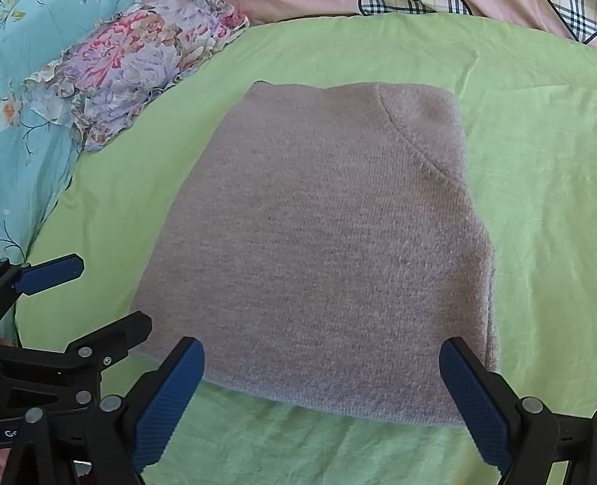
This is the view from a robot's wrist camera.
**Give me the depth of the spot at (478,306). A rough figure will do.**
6 inches

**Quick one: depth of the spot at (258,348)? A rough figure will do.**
7 inches

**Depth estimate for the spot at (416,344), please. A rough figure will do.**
6 inches

